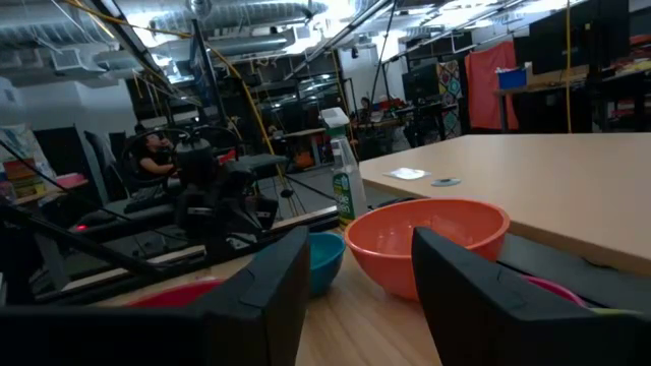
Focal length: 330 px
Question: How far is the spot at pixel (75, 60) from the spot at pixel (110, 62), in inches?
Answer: Estimated: 14.9in.

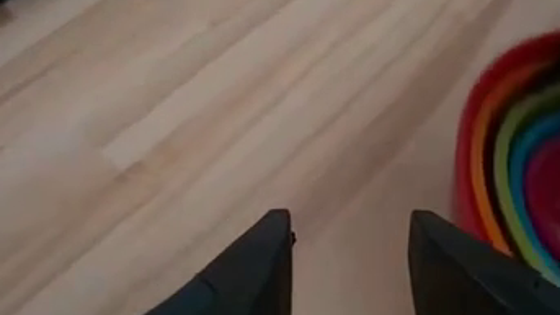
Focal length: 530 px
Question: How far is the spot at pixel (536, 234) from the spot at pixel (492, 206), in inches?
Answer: Estimated: 1.4in.

